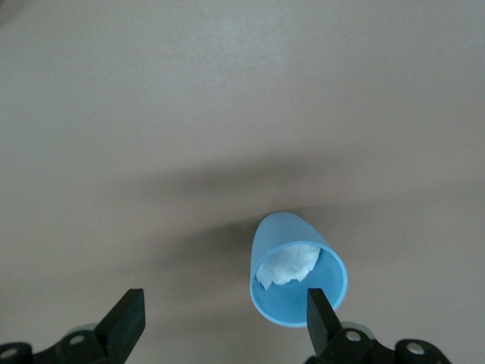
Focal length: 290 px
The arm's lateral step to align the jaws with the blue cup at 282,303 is 2 inches to the right.
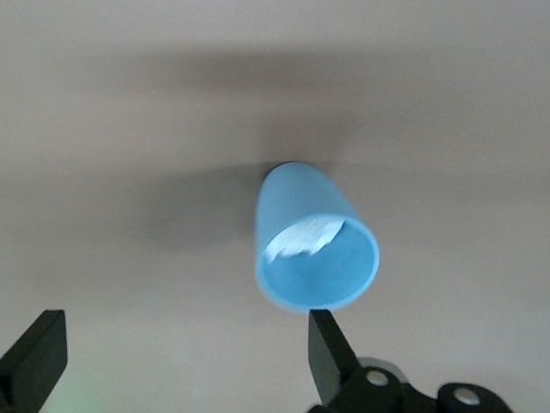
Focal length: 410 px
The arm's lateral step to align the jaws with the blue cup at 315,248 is 4 inches to the right.
